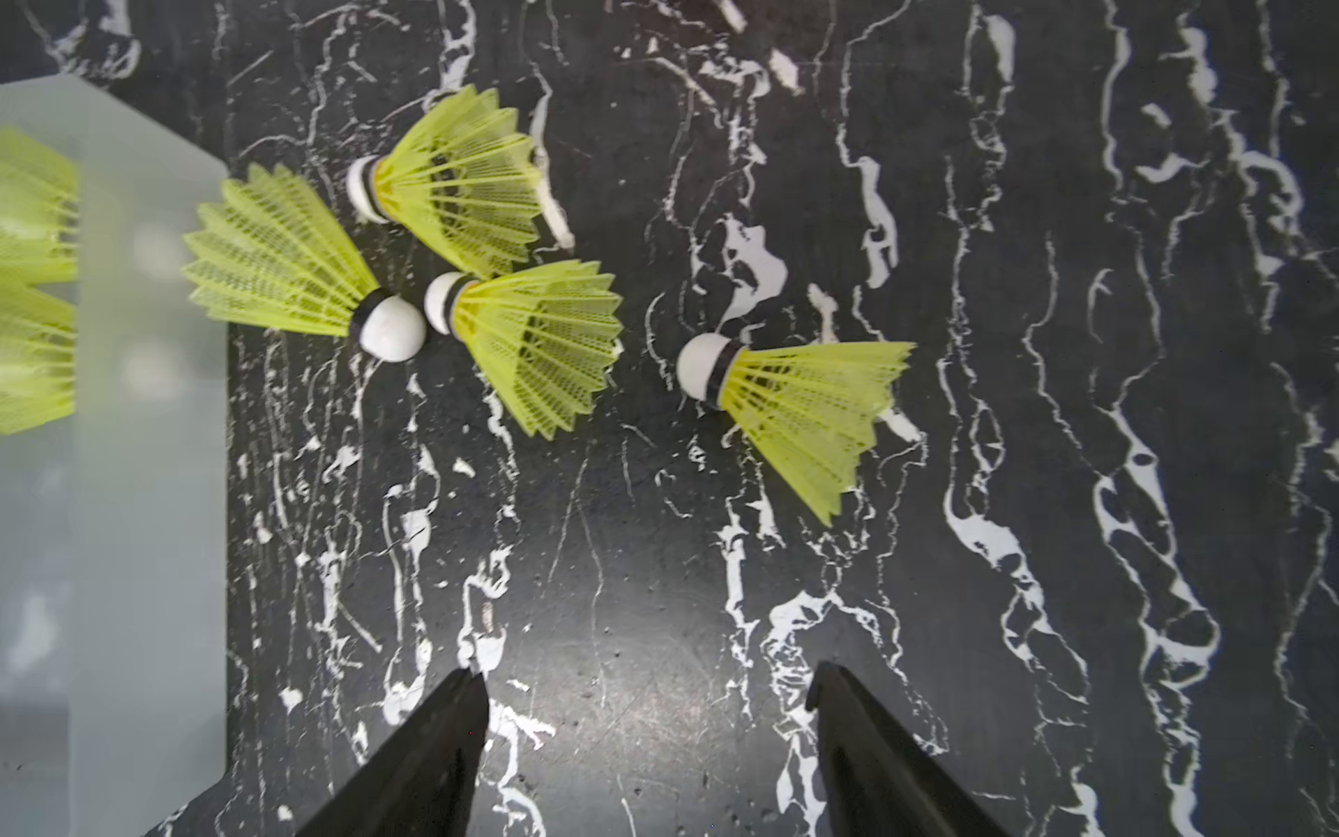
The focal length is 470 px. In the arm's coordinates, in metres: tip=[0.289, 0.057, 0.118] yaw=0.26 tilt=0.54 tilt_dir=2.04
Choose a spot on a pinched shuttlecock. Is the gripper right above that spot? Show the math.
Pinched shuttlecock: pixel (806, 396)
Spot straight below the gripper: (683, 565)
Offset right in the picture ≈ 0.044 m
Offset up in the picture ≈ 0.064 m
Picture right, in the arm's axes = (cos(yaw), sin(yaw)) = (cos(0.26), sin(0.26)) = (0.966, 0.257)
Picture up, in the arm's axes = (-sin(yaw), cos(yaw)) = (-0.257, 0.966)
Move = offset right · picture right + offset up · picture up = 0.044 · (0.966, 0.257) + 0.064 · (-0.257, 0.966) = (0.026, 0.073) m
Goal = tip + move = (0.289, 0.057) + (0.026, 0.073) = (0.315, 0.130) m
Length of the move = √(0.026² + 0.073²) = 0.077 m
Lined up (within 0.02 m)? 0.077 ≥ 0.02, so no
